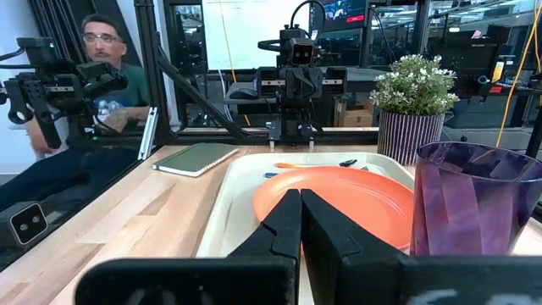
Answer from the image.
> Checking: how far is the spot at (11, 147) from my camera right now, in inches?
approximately 89.0 in
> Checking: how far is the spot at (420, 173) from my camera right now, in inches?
approximately 9.1 in
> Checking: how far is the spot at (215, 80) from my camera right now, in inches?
approximately 110.5 in
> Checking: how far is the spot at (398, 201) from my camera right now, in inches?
approximately 16.8 in
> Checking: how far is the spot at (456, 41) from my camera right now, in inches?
approximately 85.5 in
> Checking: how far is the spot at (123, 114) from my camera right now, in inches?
approximately 31.4 in
